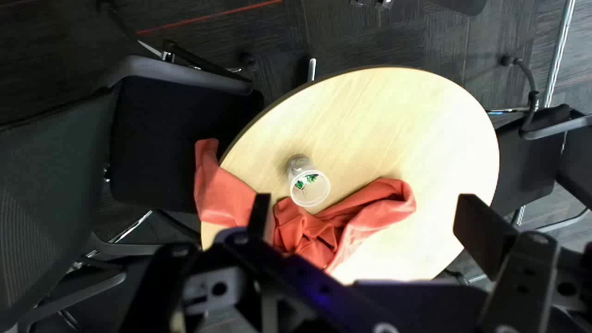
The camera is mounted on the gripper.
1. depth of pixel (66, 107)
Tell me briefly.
Roughly 58.1 cm from the viewpoint.
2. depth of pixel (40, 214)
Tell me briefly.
Roughly 68.1 cm from the viewpoint.
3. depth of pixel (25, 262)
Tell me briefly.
Roughly 67.4 cm from the viewpoint.
